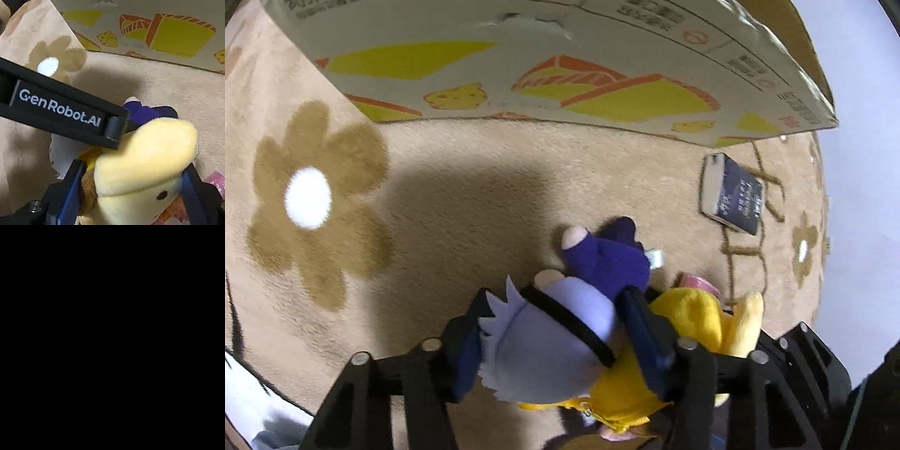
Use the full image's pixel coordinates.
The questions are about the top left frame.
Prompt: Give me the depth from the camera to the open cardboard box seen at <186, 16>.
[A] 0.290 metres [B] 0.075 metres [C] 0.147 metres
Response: C

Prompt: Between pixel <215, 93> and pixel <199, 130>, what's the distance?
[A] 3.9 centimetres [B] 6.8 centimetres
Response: A

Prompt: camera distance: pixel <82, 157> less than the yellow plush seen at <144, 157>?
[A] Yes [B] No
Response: B

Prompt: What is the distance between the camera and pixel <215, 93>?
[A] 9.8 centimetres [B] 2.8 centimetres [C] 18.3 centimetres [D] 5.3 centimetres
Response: C

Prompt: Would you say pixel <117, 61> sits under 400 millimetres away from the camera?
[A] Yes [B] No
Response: A

